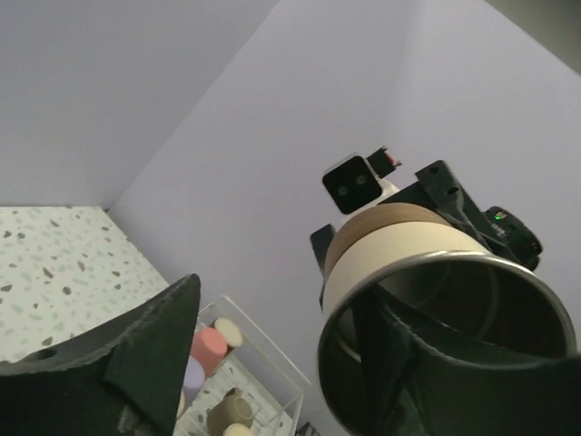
which is nearer, the point at (51, 286) or the point at (507, 123) -> Looks like the point at (51, 286).
What depth does the camera see the point at (487, 349) at? Round it. -> Maybe 3 inches.
Figure out the depth difference between the point at (69, 242) and the closer point at (438, 382)
Round it. -> by 25 inches
